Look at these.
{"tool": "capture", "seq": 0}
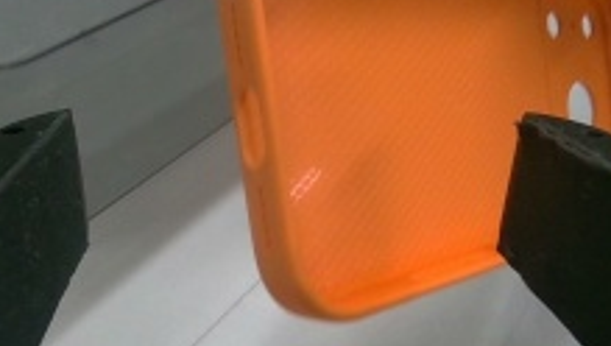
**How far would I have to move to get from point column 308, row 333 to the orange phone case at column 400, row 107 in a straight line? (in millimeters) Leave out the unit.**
117

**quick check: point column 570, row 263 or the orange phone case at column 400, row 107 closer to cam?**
point column 570, row 263

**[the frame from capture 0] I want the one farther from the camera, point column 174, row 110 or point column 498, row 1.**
point column 174, row 110

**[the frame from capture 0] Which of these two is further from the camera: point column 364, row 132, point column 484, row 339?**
point column 484, row 339

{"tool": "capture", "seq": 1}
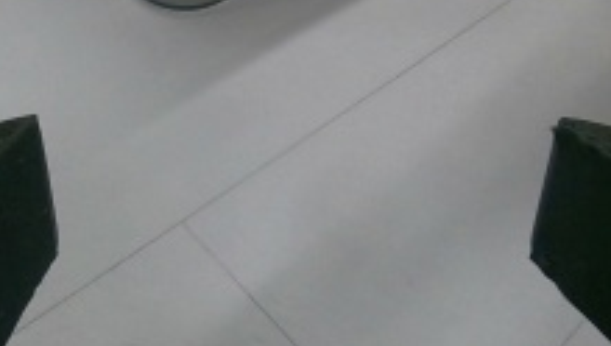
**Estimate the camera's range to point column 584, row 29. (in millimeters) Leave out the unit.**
245

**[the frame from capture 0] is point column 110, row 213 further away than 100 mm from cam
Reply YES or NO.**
YES

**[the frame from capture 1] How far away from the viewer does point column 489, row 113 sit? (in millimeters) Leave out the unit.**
212

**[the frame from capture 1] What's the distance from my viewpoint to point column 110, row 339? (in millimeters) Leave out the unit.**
146

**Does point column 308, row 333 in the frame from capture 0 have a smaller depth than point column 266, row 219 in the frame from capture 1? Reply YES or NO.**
NO

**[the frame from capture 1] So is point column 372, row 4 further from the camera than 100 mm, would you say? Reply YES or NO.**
YES

